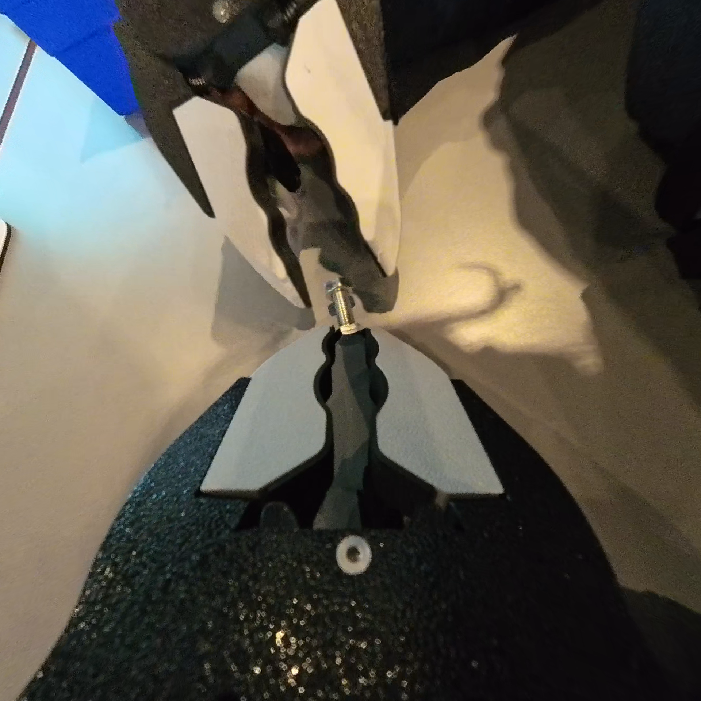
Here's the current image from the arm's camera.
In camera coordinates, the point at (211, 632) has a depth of 4.1 cm.
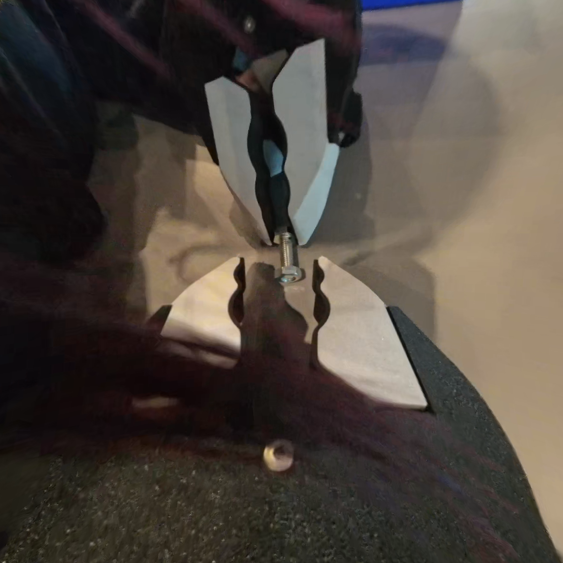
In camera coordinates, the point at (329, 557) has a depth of 3.7 cm.
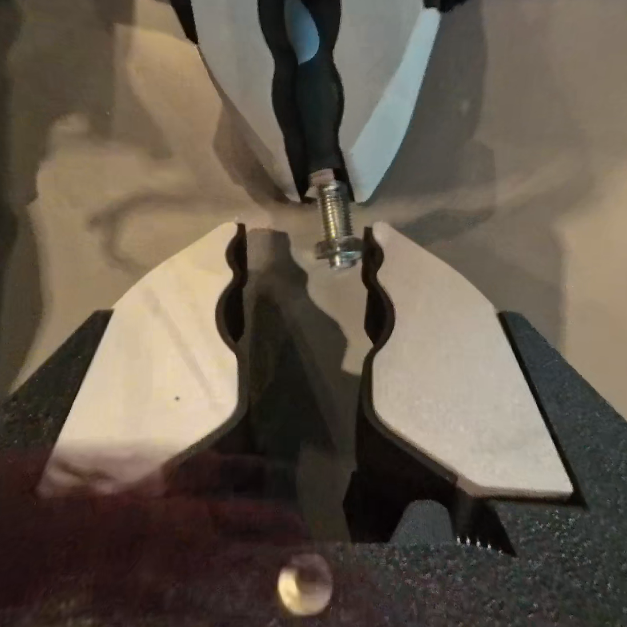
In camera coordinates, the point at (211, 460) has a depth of 7.0 cm.
